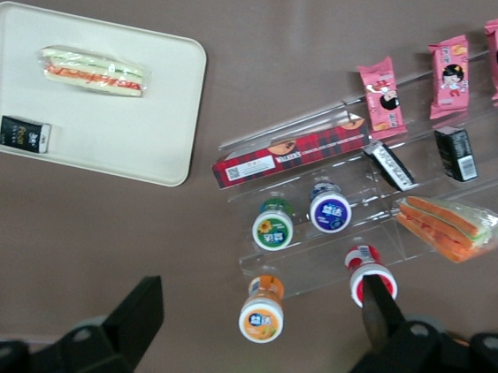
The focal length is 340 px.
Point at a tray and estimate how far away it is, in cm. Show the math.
Pixel: (115, 140)
Endpoints: (78, 167), (108, 22)
Span in pixels = sqrt((108 - 78)^2 + (167 - 22)^2) = 148 px
Physical span ≈ 27.1 cm
Distance = focal length * physical span / span in pixels = 340 * 27.1 / 148 = 62.3 cm
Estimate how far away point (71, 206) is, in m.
0.65
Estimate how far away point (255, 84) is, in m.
0.60
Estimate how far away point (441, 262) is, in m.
0.65
